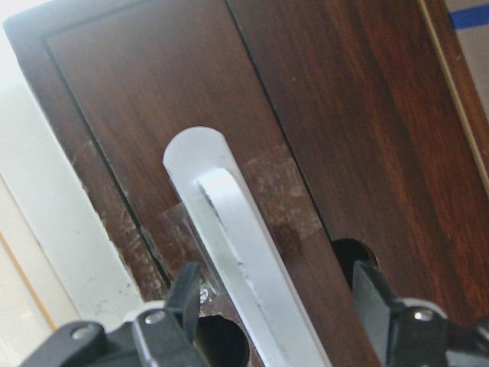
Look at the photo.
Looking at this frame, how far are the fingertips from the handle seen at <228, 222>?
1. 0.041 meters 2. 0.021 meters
1
